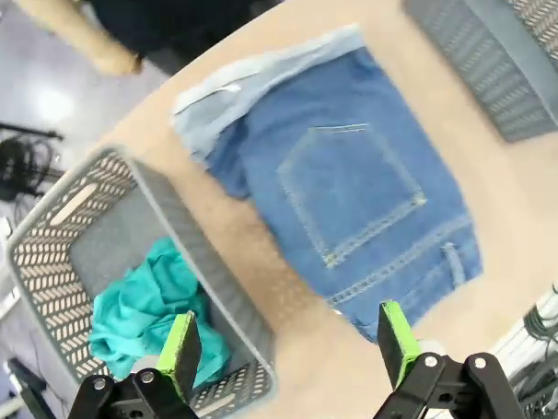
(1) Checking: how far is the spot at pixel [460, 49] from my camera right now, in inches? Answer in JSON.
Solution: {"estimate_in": 14.3}
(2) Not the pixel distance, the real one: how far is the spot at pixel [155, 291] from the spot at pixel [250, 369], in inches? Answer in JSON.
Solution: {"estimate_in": 6.0}
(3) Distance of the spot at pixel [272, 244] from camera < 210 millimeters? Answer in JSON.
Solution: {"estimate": false}
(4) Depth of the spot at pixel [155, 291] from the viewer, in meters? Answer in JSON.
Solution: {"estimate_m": 0.336}
